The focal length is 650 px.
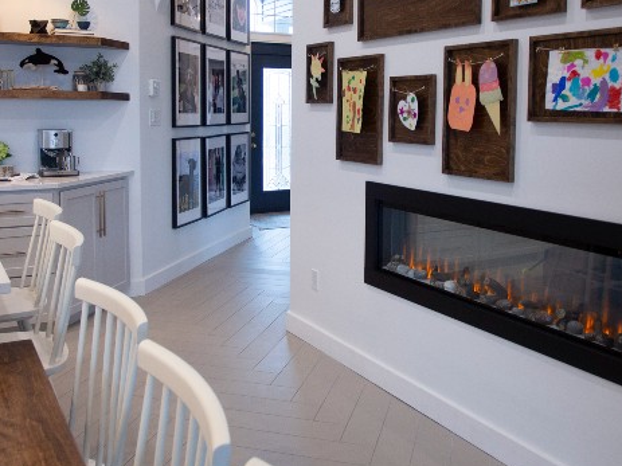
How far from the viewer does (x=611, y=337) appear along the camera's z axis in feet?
7.04

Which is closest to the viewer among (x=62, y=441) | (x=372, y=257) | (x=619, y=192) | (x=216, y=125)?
(x=62, y=441)

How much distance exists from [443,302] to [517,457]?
0.64 metres

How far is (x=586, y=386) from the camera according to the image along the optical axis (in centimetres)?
221

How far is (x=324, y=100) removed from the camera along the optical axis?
3421 mm

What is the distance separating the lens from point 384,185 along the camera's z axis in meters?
3.04

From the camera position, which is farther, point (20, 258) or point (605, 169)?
point (20, 258)

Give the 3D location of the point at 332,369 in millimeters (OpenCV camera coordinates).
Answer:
(117, 684, 3402)

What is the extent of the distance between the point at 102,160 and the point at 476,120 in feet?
9.77

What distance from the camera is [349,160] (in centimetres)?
326

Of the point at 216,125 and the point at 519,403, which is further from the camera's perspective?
the point at 216,125

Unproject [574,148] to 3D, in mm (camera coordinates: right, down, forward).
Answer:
(898, -291, 2142)

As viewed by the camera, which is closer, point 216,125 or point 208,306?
point 208,306

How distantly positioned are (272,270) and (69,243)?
3256 mm

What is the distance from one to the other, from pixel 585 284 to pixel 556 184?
0.36 meters

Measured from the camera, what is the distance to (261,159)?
8.09m

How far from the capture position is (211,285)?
4.94 m

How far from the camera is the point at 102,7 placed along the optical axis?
14.4ft

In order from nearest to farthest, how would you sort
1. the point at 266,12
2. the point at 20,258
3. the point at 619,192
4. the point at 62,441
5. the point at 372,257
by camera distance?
the point at 62,441 < the point at 619,192 < the point at 372,257 < the point at 20,258 < the point at 266,12

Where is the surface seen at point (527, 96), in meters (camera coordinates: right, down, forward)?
(0.79, -0.50, 2.27)

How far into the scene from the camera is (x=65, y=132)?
14.1 feet

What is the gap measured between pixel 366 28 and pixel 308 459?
1.92 m

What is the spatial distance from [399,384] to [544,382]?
836 mm
